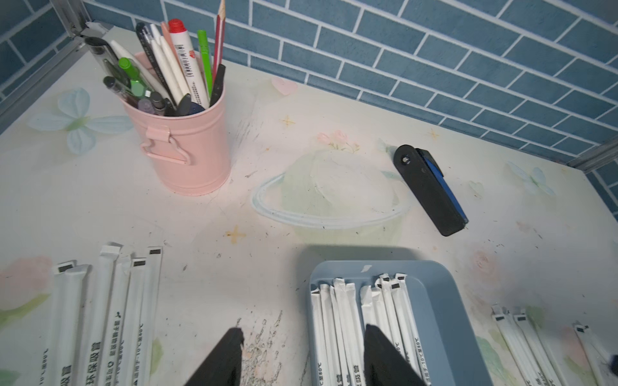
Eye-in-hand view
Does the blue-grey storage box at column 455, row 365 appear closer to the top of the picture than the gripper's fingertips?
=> No
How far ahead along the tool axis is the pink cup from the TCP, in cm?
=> 14.9 cm
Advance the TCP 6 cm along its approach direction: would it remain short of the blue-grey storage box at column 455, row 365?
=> Yes
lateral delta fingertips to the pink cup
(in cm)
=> Left by 11.4 cm
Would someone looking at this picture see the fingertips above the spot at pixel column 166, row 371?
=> Yes
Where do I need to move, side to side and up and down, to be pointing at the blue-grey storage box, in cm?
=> Right by 17.9 cm, down by 17.9 cm
